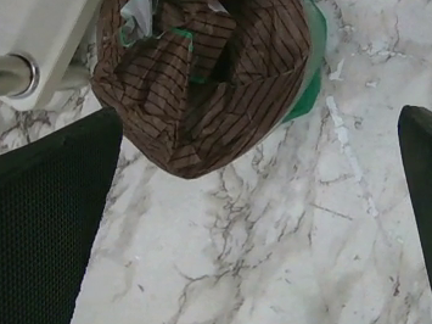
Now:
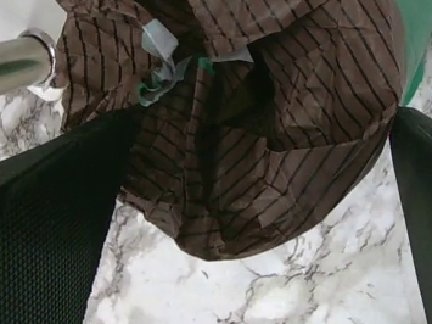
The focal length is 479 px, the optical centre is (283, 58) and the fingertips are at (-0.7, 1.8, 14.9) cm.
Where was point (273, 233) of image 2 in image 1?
[232, 147]
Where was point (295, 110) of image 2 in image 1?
[244, 61]
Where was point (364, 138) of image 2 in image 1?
[293, 71]
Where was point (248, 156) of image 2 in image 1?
[210, 99]
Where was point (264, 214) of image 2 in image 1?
[227, 134]
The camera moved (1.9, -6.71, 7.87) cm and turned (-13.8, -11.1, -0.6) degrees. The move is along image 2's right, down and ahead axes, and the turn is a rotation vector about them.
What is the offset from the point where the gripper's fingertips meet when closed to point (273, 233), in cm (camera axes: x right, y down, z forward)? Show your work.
Match in image 1: (232, 147)
Lens distortion: small
Without the rotation = (232, 147) rotated by (13.8, 11.1, 0.6) degrees = (325, 30)
Shift in y = 30 − 233 = -203 px
Pixels from centre = 30 − 58 = -28 px
Depth = (focal length × move down − pixels from centre × move ahead) / shift = (479 × (-6.71) − (-28) × 7.87) / (-203) = (-3214.09 − (-220.36)) / (-203) = -2993.73 / (-203) = 14.7 cm
Right of the camera = (x − centre x) × depth / focal length = (273 − 283) × 14.7 / 479 = -0.3 cm
Down from the camera = (y − centre y) × depth / focal length = (233 − 58) × 14.7 / 479 = 5.4 cm
From the fingertips = (right, down, depth) − fingertips = (-0.3, 5.4, 14.7) − (-0.7, 1.8, 14.9) = (0.4, 3.6, -0.2) cm
Between the fingers? no
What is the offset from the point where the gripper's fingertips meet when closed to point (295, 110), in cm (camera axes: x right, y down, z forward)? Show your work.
Match in image 1: (244, 61)
Lens distortion: small
Without the rotation = (244, 61) rotated by (13.8, 11.1, 0.6) degrees = (338, -57)
Shift in y = -57 − 110 = -167 px
Pixels from centre = -57 − 58 = -115 px
Depth = (focal length × move down − pixels from centre × move ahead) / shift = (479 × (-6.71) − (-115) × 7.87) / (-167) = (-3214.09 − (-905.05)) / (-167) = -2309.04 / (-167) = 13.8 cm
Right of the camera = (x − centre x) × depth / focal length = (295 − 283) × 13.8 / 479 = 0.3 cm
Down from the camera = (y − centre y) × depth / focal length = (110 − 58) × 13.8 / 479 = 1.5 cm
From the fingertips = (right, down, depth) − fingertips = (0.3, 1.5, 13.8) − (-0.7, 1.8, 14.9) = (1.0, -0.3, -1.1) cm
Between the fingers? maybe
